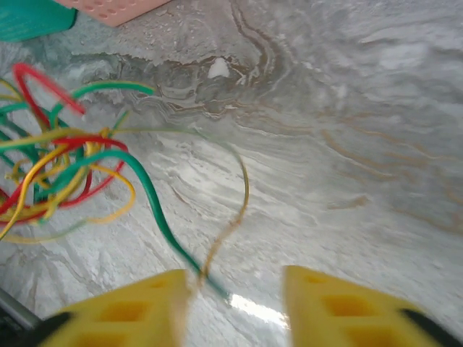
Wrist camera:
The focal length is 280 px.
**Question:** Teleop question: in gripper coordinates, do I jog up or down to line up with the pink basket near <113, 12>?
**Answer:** up

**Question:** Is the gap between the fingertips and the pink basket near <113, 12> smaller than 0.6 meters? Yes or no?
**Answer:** yes

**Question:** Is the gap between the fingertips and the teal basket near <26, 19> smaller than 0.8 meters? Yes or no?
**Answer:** yes

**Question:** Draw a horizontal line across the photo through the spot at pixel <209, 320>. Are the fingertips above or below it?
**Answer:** above

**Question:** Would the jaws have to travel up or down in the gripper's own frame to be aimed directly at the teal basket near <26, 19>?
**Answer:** up

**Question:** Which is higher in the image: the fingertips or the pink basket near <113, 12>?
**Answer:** the pink basket near <113, 12>

